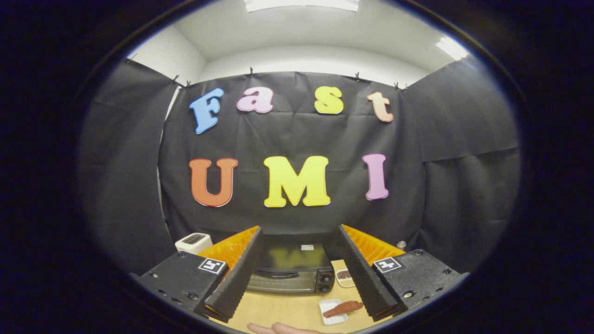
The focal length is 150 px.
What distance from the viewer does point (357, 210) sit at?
2.542 ft

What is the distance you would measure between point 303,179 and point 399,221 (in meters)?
0.73

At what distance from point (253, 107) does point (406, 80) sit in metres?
1.44

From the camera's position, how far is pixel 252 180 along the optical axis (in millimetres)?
755

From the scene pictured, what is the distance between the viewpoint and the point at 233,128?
77.3 centimetres

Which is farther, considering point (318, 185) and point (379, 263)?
point (318, 185)

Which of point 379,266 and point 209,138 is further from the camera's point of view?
point 209,138

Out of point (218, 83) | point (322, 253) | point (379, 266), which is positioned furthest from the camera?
point (218, 83)

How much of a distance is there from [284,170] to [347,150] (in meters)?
0.38

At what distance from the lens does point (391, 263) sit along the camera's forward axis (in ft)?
0.19

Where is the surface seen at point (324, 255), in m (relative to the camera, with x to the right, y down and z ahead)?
(0.087, 0.370, 0.466)

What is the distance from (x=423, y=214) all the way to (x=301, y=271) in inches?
40.36

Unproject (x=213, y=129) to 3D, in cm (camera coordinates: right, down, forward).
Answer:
(-53.0, -27.6, 75.6)

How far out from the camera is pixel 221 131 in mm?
762

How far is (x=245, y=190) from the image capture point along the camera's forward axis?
0.74 meters

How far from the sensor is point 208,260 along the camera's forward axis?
2.40 inches

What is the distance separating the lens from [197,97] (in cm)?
75.9

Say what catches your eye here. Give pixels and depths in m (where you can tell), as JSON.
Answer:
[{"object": "small white dish", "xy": [335, 320]}, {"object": "white toaster", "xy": [193, 241], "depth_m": 0.490}, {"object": "black toaster oven", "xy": [291, 271], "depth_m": 0.358}, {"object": "wooden table", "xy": [283, 312]}]
